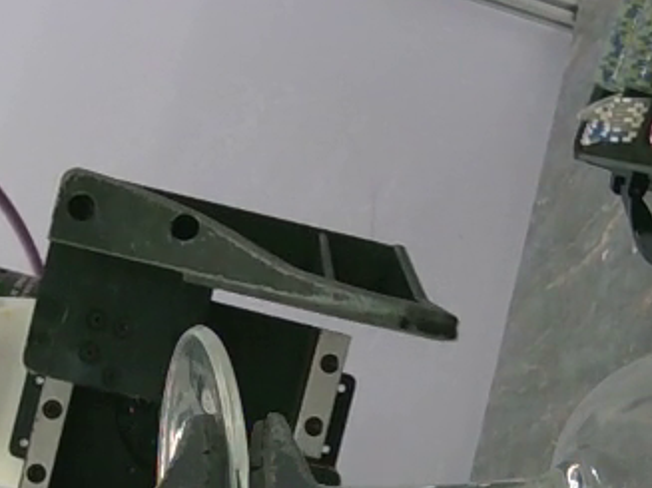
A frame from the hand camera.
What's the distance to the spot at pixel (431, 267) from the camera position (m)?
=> roughly 0.99 m
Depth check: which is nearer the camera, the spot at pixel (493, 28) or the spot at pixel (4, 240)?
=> the spot at pixel (4, 240)
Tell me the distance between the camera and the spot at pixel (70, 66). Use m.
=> roughly 0.94 m
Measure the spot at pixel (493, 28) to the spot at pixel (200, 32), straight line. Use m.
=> roughly 0.34 m
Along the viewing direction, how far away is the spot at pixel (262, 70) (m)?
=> roughly 0.99 m
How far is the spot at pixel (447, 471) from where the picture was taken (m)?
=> roughly 0.95 m
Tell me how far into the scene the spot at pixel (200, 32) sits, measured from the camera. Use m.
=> roughly 0.98 m
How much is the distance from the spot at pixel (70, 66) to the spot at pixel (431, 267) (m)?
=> roughly 0.46 m
